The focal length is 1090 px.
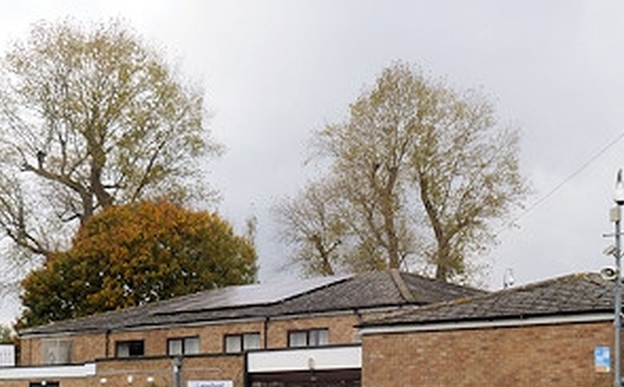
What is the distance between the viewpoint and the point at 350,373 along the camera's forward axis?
2555cm

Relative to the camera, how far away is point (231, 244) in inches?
2003

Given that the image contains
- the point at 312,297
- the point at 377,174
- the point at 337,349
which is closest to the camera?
the point at 337,349

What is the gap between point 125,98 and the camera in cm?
5021

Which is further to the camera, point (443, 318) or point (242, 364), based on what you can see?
point (242, 364)

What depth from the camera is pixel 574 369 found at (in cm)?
1956

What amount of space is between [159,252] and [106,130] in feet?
22.5

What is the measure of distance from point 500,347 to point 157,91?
3337 centimetres

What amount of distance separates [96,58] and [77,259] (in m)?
9.68

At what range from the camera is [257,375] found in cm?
2814

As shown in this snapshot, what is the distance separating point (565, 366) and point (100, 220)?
3138 cm

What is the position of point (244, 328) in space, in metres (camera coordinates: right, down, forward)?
(-2.13, 4.27, 34.18)

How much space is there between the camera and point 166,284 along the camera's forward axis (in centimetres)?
4839

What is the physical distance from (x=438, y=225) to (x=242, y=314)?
15.7 m

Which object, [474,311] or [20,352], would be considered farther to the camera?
[20,352]

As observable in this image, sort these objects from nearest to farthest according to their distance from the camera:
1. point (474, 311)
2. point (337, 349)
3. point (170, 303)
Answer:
1. point (474, 311)
2. point (337, 349)
3. point (170, 303)

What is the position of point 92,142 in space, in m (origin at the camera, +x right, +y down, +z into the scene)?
(-9.94, -2.26, 49.92)

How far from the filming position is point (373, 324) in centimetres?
2290

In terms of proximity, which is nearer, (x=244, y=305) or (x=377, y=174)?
(x=244, y=305)

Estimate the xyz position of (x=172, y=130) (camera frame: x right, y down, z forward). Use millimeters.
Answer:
(-6513, -2935, 51516)

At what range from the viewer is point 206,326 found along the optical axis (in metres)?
35.4

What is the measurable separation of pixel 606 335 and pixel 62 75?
35730 millimetres

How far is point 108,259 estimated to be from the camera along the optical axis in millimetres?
46427
